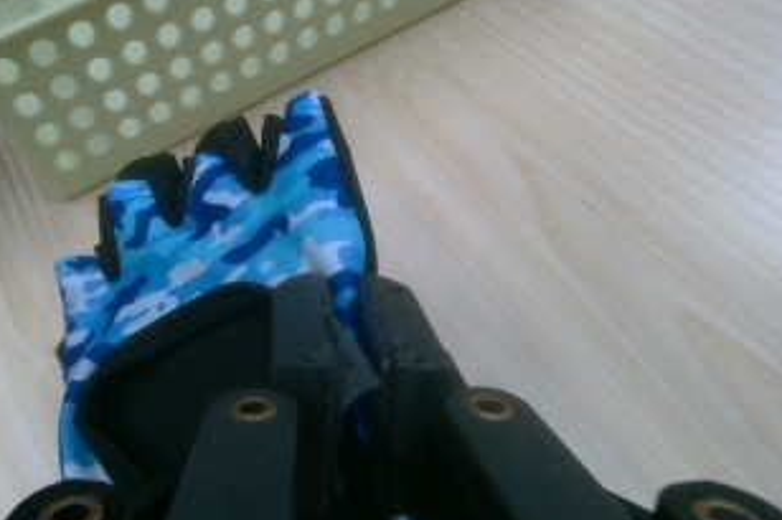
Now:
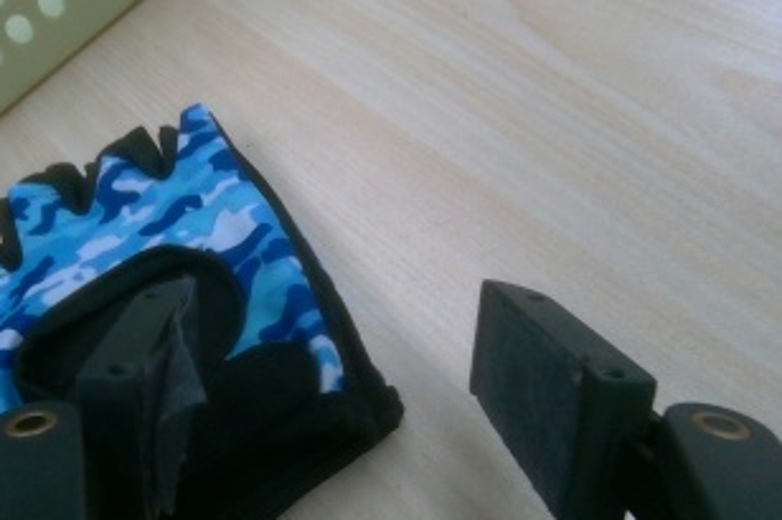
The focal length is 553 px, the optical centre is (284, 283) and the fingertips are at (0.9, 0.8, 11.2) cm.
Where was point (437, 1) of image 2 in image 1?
[476, 188]
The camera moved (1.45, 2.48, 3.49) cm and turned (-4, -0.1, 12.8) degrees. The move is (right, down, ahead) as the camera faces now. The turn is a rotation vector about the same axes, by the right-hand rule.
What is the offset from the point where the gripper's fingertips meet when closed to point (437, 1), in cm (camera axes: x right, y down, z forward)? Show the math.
In image 1: (476, 188)
Lens distortion: small
Without the rotation = (476, 188) rotated by (4, 0.1, -12.8) degrees = (450, 107)
Shift in y = 107 - 1 = 106 px
Pixels from centre = 107 - 283 = -176 px
Depth = (focal length · move down - pixels from centre · move ahead) / shift = (553 · 2.48 - (-176) · 3.49) / 106 = (1371.44 - (-614.24)) / 106 = 1985.68 / 106 = 18.7 cm
Right of the camera = (x - centre x) · depth / focal length = (437 - 284) · 18.7 / 553 = 5.2 cm
Down from the camera = (y - centre y) · depth / focal length = (1 - 283) · 18.7 / 553 = -9.5 cm
From the fingertips = (right, down, depth) - fingertips = (5.2, -9.5, 18.7) - (0.9, 0.8, 11.2) = (4.3, -10.3, 7.5) cm
Is that point where the fingertips would close? no
